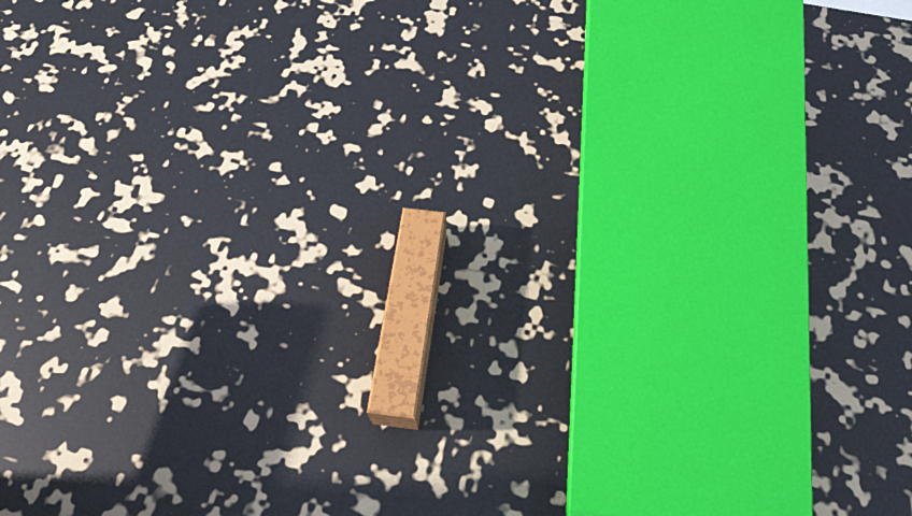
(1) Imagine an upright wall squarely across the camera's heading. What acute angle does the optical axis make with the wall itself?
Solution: 25°
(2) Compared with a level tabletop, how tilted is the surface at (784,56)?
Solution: 15°
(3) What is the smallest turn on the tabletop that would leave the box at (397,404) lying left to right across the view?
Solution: 83°
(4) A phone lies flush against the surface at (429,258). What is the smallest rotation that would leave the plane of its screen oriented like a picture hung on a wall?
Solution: 90°
